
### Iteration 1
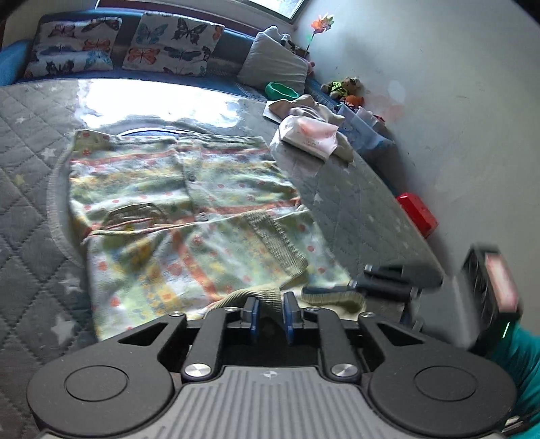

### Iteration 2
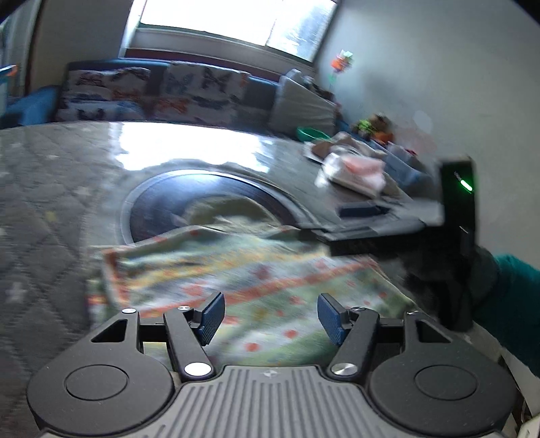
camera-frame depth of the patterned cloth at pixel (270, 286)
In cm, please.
Around 21.8 cm

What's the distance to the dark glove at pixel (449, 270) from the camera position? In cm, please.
Around 17.6 cm

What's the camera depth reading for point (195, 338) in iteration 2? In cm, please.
Around 7.4 cm

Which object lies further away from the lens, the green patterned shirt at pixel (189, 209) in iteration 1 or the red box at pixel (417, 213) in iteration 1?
The red box

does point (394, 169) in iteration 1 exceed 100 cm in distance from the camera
Yes

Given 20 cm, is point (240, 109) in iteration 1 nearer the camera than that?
No

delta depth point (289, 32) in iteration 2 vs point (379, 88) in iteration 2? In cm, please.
Around 33.7 cm

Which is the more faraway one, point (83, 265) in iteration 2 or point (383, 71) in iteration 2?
Point (383, 71) in iteration 2

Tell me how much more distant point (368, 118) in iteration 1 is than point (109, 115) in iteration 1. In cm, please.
Around 124.2 cm

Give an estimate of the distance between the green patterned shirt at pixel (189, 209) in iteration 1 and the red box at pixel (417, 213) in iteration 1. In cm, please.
Around 144.2 cm

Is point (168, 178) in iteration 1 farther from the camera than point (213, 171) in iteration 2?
No

